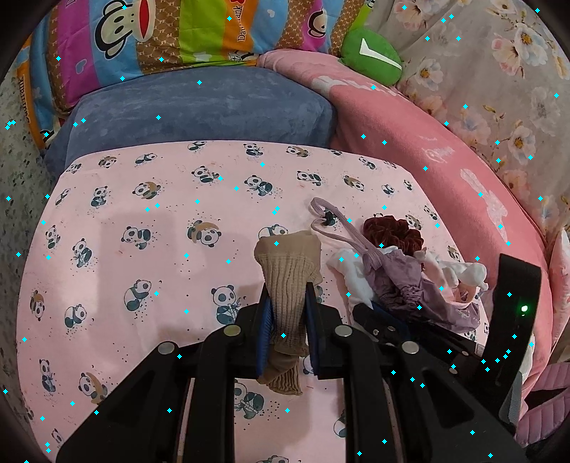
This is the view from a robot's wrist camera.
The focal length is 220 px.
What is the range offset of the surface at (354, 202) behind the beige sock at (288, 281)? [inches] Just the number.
7.2
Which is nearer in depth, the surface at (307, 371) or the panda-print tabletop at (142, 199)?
surface at (307, 371)
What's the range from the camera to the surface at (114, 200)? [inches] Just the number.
7.8
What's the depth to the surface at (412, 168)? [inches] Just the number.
17.5
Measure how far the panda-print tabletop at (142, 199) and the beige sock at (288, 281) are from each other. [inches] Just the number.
8.2
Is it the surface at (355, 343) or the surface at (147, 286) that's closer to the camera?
surface at (355, 343)
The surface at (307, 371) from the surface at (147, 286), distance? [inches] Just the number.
6.1
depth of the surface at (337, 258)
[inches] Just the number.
8.4
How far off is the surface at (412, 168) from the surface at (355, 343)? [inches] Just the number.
19.7
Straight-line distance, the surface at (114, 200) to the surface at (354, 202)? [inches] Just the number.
12.2
